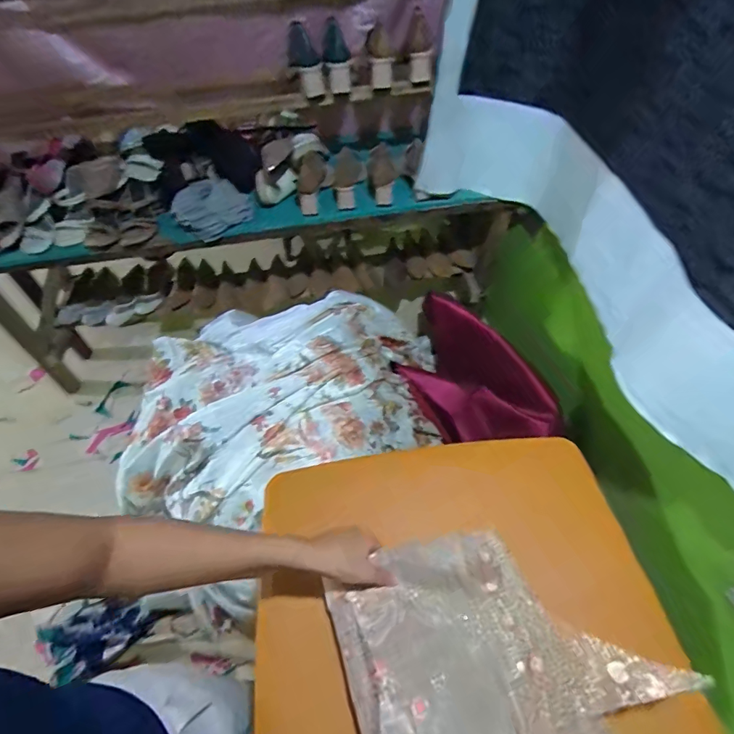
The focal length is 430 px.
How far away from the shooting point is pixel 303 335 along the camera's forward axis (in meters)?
0.932

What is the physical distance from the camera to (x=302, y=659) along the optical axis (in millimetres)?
717

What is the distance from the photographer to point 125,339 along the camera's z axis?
72.36 inches

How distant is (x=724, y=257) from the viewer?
0.606 metres

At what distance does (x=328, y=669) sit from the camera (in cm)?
71.5

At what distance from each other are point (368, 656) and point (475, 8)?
122.0cm

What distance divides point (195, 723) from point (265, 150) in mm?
1263

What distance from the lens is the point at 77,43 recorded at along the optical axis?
1.100 meters

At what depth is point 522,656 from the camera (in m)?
0.447

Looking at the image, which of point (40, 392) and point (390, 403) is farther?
point (40, 392)

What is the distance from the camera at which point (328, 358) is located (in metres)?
0.893

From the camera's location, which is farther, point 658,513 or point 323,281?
point 323,281

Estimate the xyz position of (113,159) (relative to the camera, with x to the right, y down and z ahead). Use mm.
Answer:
(-705, -578, 1198)

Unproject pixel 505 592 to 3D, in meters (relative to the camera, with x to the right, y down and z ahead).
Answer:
(0.153, 0.251, 0.478)

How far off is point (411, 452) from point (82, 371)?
1.507 m

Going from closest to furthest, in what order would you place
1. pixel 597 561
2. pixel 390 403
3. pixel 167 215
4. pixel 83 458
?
pixel 597 561, pixel 390 403, pixel 167 215, pixel 83 458

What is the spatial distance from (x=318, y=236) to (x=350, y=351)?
1.235 meters

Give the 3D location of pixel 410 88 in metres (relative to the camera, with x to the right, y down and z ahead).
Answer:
(0.106, -0.683, 1.055)

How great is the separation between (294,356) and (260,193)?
54.7 cm

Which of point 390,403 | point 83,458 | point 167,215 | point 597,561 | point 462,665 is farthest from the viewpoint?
point 83,458

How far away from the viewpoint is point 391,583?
0.489m

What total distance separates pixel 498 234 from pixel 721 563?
3.489ft

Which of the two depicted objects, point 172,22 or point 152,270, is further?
point 152,270
